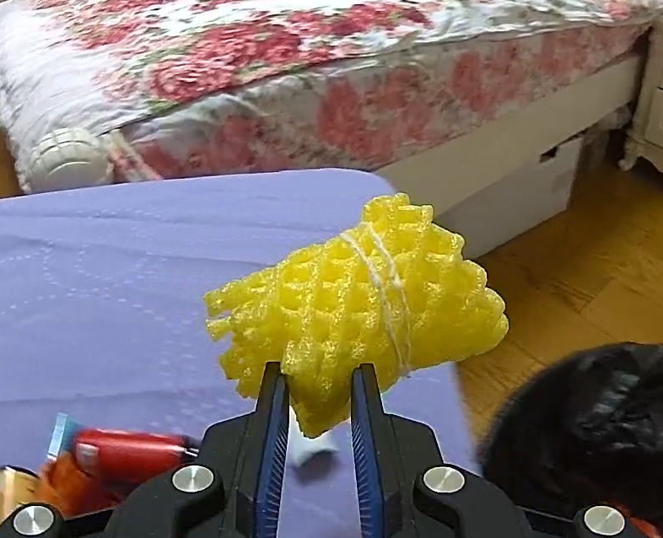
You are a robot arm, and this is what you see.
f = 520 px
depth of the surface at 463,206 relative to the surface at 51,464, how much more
~91.2 cm
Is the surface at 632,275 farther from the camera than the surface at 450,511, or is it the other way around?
the surface at 632,275
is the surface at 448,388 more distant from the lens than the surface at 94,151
no
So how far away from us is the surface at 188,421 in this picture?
~23.2 cm
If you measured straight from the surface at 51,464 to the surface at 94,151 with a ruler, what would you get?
~37.2 cm
